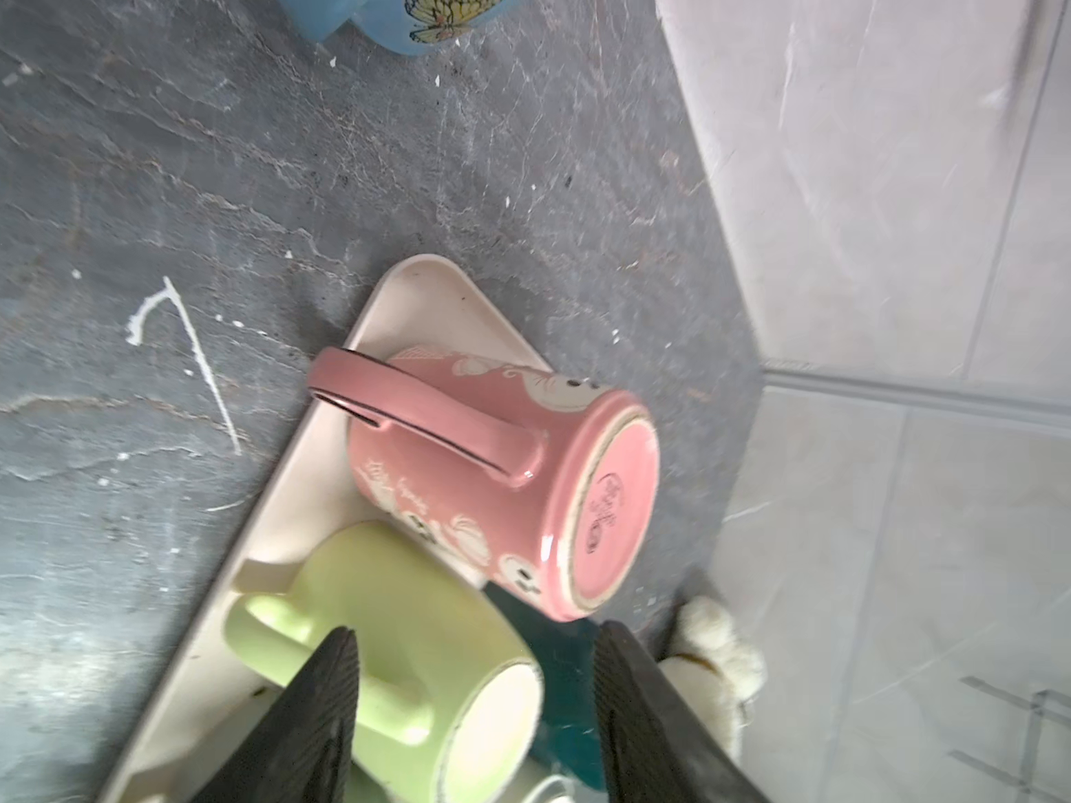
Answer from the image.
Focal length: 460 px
Would getting the pink mug at (508, 457) to the tray at (425, 302) involve moving it closer to the camera or farther from the camera?
Answer: farther
Which way does the handle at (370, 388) need to move relative to the camera to reach the tray at (425, 302), farther or closer?
Answer: farther
For reaching the tray at (425, 302), does the blue mug at (407, 27) go up or down in the picture?
Answer: down
From the blue mug at (407, 27) to the pink mug at (508, 457): what is the 3D move in camera-relative left/right, up/down and forward/back? A rough figure will do.
Answer: right 39 millimetres, then down 158 millimetres, then back 35 millimetres
Holding the camera still, in which sideways direction must the handle be moved to be centred in the image?
Answer: right
